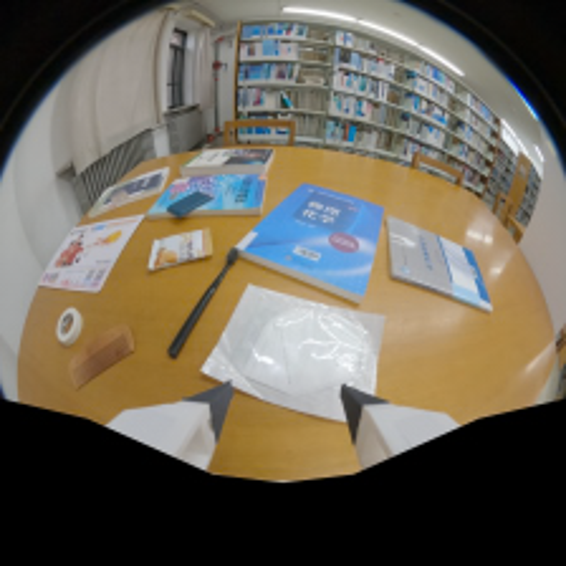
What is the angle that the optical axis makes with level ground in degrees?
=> 50 deg
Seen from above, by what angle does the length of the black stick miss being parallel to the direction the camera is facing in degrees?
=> 15 deg
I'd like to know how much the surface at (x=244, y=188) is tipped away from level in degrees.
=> 1 deg
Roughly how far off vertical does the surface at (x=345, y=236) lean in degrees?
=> 88 deg
